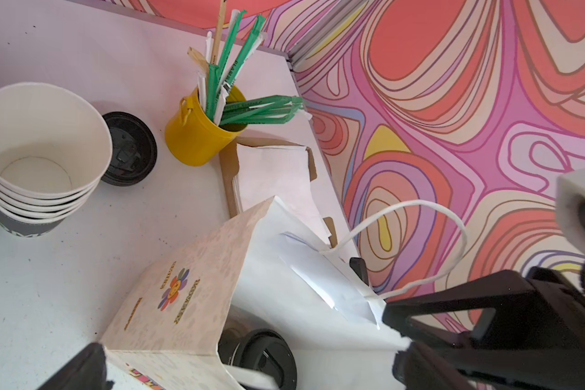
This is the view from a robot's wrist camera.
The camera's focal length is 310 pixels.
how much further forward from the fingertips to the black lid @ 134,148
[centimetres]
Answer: 35.3
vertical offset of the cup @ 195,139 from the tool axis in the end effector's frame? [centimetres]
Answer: 5.8 down
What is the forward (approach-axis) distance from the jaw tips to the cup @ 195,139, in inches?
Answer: 15.1
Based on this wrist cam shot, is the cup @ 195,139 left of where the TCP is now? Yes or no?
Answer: yes
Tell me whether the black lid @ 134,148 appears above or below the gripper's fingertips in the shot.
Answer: above
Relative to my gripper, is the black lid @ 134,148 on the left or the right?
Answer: left
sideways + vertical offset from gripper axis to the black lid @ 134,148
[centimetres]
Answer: 16.9 left; 6.1 down
